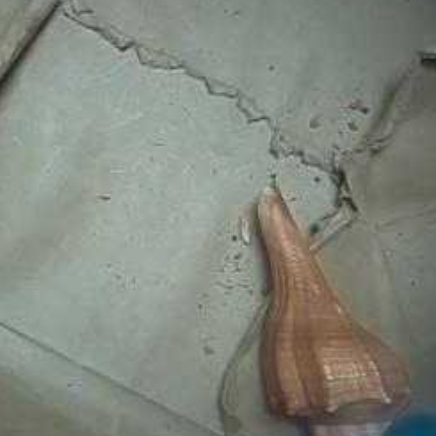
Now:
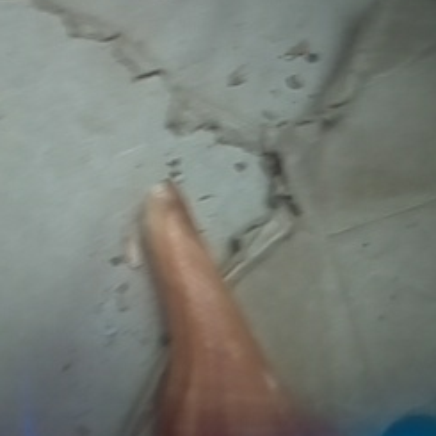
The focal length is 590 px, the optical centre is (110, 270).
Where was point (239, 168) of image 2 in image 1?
[316, 180]
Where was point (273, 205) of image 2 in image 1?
[339, 204]
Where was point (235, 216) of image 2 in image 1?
[314, 211]
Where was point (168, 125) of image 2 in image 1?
[270, 151]
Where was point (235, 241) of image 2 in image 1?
[314, 226]
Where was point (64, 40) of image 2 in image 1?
[205, 96]
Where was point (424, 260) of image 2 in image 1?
out of view
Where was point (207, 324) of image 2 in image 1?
[298, 272]
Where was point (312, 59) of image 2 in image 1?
[364, 111]
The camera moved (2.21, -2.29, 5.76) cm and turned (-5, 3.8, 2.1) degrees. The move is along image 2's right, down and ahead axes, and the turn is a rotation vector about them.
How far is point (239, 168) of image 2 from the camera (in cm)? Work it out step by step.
In image 1: (316, 180)
Lens distortion: small
Without the rotation = (316, 180) rotated by (5, -3.8, -2.1) degrees = (272, 122)
Disparity in y = 122 - 168 = -46 px
Pixels from centre = 122 - 270 = -148 px
Depth = (focal length * move down - pixels from centre * move ahead) / disparity = (590 * (-2.29) - (-148) * 5.76) / (-46) = (-1351.1 - (-852.48)) / (-46) = -498.62 / (-46) = 10.8 cm
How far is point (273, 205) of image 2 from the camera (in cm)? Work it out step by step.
In image 1: (339, 204)
Lens distortion: small
Without the rotation = (339, 204) rotated by (5, -3.8, -2.1) degrees = (294, 146)
Disparity in y = 146 - 205 = -59 px
Pixels from centre = 146 - 270 = -124 px
Depth = (focal length * move down - pixels from centre * move ahead) / disparity = (590 * (-2.29) - (-124) * 5.76) / (-59) = (-1351.1 - (-714.24)) / (-59) = -636.86 / (-59) = 10.8 cm
